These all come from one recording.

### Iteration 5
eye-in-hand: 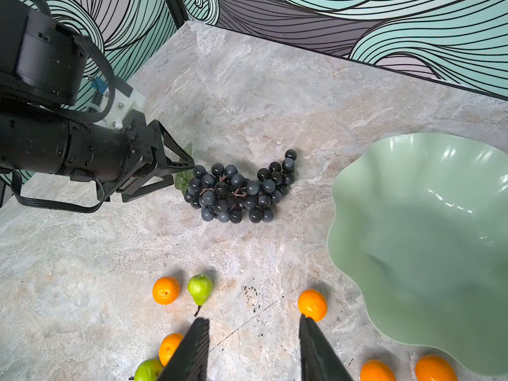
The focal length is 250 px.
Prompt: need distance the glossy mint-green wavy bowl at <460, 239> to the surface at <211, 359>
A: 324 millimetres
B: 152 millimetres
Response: A


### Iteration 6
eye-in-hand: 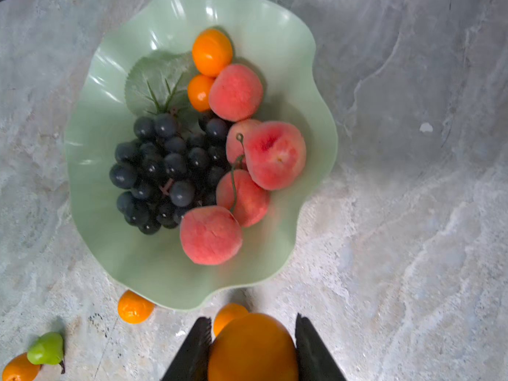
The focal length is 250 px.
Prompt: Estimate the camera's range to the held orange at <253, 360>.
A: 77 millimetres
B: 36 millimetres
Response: A

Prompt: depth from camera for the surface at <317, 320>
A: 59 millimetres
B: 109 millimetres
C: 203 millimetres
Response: C


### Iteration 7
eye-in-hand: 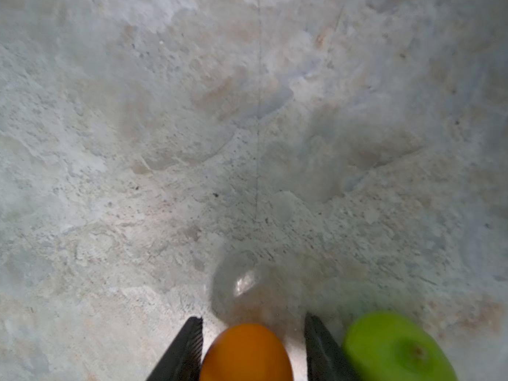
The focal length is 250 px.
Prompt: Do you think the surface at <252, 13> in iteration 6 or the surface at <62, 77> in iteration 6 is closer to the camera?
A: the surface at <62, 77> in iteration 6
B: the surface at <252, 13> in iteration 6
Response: B

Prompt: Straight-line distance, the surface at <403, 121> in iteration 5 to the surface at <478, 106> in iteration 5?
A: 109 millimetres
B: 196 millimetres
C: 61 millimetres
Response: A

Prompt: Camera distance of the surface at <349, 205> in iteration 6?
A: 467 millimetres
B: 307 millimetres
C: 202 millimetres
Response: C

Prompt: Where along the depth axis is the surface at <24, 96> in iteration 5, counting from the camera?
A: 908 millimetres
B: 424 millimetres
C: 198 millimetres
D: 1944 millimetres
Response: C

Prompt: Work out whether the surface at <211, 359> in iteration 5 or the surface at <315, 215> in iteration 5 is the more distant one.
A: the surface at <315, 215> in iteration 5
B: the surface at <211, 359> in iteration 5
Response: A

